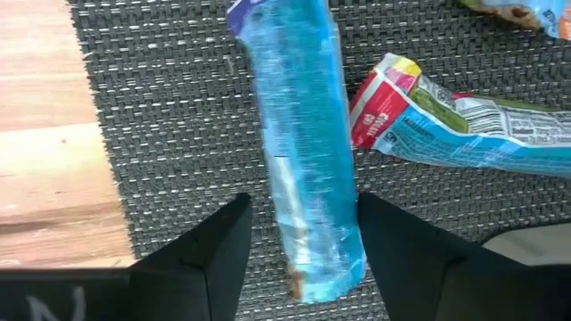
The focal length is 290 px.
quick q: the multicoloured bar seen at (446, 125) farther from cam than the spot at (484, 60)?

no

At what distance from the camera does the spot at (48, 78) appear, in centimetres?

10.6 cm

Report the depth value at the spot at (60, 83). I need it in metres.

0.107 m

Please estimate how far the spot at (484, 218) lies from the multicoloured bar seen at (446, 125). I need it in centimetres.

7.7 cm

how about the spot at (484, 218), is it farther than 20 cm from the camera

no

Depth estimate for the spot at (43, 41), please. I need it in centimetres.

10.3 cm

